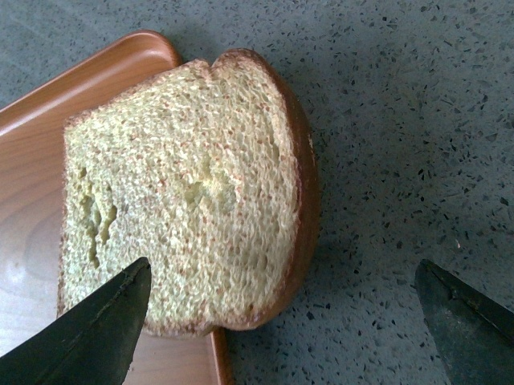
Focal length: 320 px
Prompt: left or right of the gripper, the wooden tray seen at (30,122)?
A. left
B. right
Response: A. left

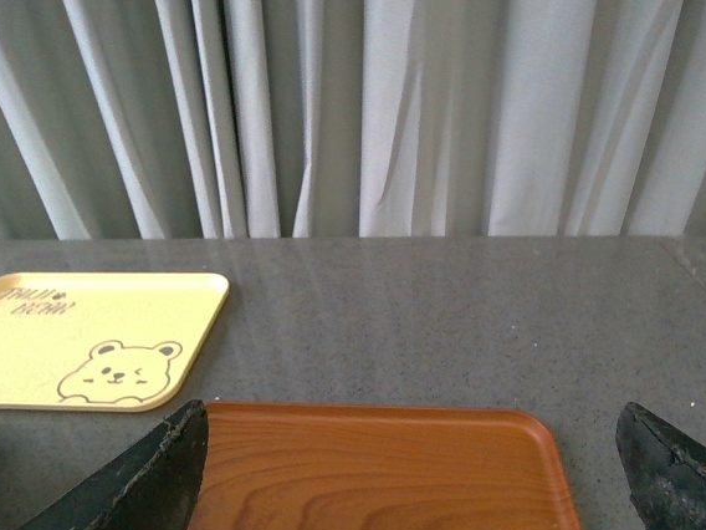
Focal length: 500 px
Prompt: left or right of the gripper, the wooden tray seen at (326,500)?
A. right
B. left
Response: B. left

